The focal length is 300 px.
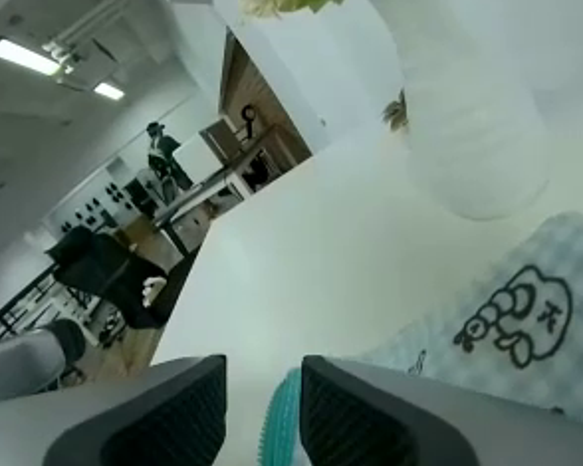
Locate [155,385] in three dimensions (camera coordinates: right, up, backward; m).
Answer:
(-0.040, -0.047, -0.080)

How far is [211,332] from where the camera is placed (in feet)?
1.07

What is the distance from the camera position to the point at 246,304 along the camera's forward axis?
1.097ft

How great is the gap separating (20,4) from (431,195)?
11.015 feet

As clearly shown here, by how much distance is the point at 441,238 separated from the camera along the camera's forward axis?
236 millimetres

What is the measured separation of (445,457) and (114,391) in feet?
0.27

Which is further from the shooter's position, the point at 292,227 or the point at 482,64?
the point at 292,227

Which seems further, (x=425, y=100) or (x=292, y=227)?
(x=292, y=227)

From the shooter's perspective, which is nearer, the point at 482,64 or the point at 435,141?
the point at 482,64

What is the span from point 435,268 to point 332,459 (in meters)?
0.17

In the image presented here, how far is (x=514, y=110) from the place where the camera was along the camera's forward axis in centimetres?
16.4

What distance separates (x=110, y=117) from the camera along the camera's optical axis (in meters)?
3.76

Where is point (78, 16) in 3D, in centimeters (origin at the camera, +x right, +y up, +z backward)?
(-227.8, 233.1, -228.0)

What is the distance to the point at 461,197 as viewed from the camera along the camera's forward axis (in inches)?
8.33

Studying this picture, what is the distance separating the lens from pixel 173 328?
0.39m

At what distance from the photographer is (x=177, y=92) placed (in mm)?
3919

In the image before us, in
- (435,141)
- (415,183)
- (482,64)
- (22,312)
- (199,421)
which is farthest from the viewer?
(22,312)

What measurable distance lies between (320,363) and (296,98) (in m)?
1.17

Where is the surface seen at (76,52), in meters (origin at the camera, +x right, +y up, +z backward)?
(-2.431, 2.044, -2.543)

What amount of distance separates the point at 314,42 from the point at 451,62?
3.226ft

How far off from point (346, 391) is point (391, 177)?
1.093 ft

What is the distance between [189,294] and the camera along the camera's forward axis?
451 millimetres

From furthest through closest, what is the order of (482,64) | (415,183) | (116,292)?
(116,292) → (415,183) → (482,64)
